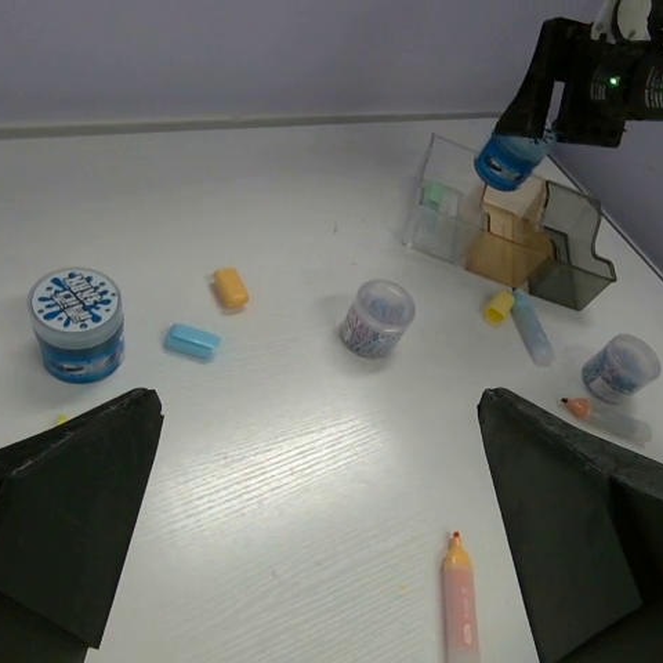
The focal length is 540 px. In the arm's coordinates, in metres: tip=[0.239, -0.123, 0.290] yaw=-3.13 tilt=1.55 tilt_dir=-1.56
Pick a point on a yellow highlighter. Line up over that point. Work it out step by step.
Yellow highlighter: pixel (232, 293)
Going straight down, the gripper lands at: (217, 609)
Gap right in the image ≈ -0.023 m, after correcting for the viewing angle (in raw pixels, the point is right of the landing spot)
Gap up in the image ≈ 0.263 m
Image right, in the arm's axes = (cos(yaw), sin(yaw)) = (cos(-3.13), sin(-3.13)) = (-1.000, -0.012)
Image up, in the arm's axes = (-sin(yaw), cos(yaw)) = (0.012, -1.000)
Move = gap right × image right + gap up × image up = -0.023 × (-1.000, -0.012) + 0.263 × (0.012, -1.000) = (0.026, -0.263) m
New position = tip + move = (0.239, -0.123) + (0.026, -0.263) = (0.265, -0.386) m
Distance to move = √(0.026² + (-0.263)²) = 0.264 m
Lined up before moving (within 0.02 m)? 0.264 ≥ 0.02, so no
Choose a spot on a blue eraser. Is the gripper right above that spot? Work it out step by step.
Blue eraser: pixel (192, 341)
Going straight down, the gripper lands at: (217, 609)
Gap right in the image ≈ -0.050 m
Gap up in the image ≈ 0.203 m
Image right, in the arm's axes = (cos(yaw), sin(yaw)) = (cos(-3.13), sin(-3.13)) = (-1.000, -0.012)
Image up, in the arm's axes = (-sin(yaw), cos(yaw)) = (0.012, -1.000)
Move = gap right × image right + gap up × image up = -0.050 × (-1.000, -0.012) + 0.203 × (0.012, -1.000) = (0.052, -0.202) m
New position = tip + move = (0.239, -0.123) + (0.052, -0.202) = (0.291, -0.325) m
Distance to move = √(0.052² + (-0.202)²) = 0.209 m
Lined up (within 0.02 m)? 0.209 ≥ 0.02, so no
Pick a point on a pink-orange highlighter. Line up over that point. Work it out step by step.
Pink-orange highlighter: pixel (460, 604)
Going straight down, the gripper lands at: (217, 609)
Gap right in the image ≈ 0.178 m
Gap up in the image ≈ 0.011 m
Image right, in the arm's axes = (cos(yaw), sin(yaw)) = (cos(-3.13), sin(-3.13)) = (-1.000, -0.012)
Image up, in the arm's axes = (-sin(yaw), cos(yaw)) = (0.012, -1.000)
Move = gap right × image right + gap up × image up = 0.178 × (-1.000, -0.012) + 0.011 × (0.012, -1.000) = (-0.178, -0.013) m
New position = tip + move = (0.239, -0.123) + (-0.178, -0.013) = (0.061, -0.136) m
Distance to move = √((-0.178)² + (-0.013)²) = 0.178 m
Lined up before moving (within 0.02 m)? 0.178 ≥ 0.02, so no
